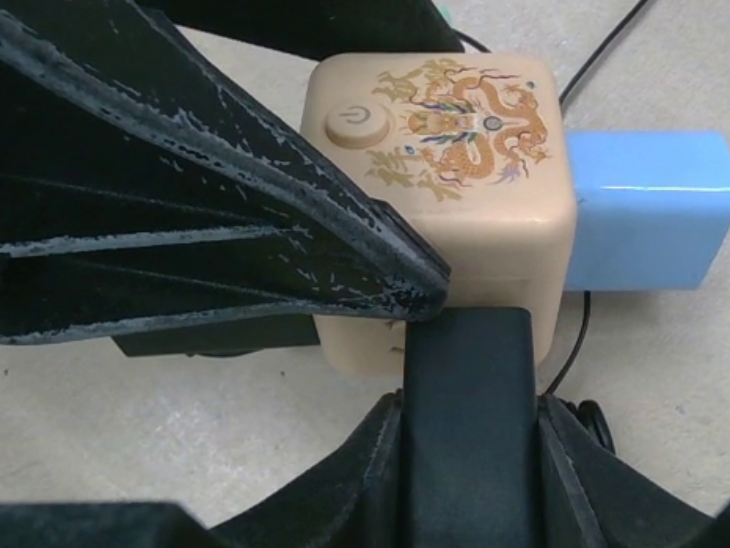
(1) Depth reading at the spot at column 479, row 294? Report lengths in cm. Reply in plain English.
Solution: Looks like 13.6 cm.
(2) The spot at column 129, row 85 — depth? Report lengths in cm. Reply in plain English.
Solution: Around 8.2 cm.
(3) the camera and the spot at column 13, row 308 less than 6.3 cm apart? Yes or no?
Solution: No.
